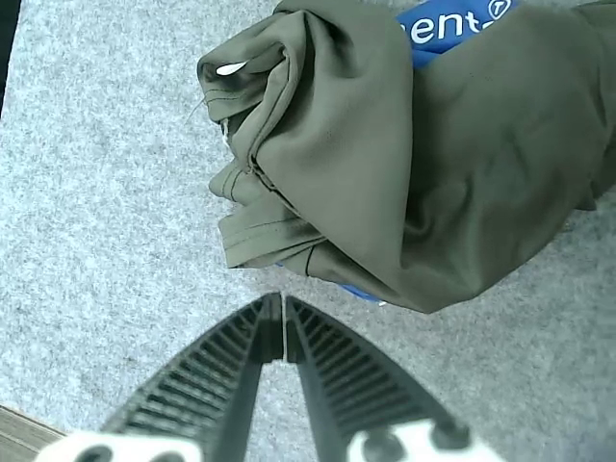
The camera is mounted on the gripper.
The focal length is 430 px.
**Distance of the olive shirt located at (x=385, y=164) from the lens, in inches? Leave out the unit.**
7.2

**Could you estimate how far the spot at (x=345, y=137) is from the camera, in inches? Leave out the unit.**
7.3

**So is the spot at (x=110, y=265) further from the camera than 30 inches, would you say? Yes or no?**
no

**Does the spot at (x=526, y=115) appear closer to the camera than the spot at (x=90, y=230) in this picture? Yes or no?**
yes

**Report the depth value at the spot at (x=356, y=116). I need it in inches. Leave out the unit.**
7.2

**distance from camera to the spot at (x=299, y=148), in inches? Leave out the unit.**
7.5

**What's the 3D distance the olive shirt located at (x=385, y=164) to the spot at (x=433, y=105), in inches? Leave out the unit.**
2.2

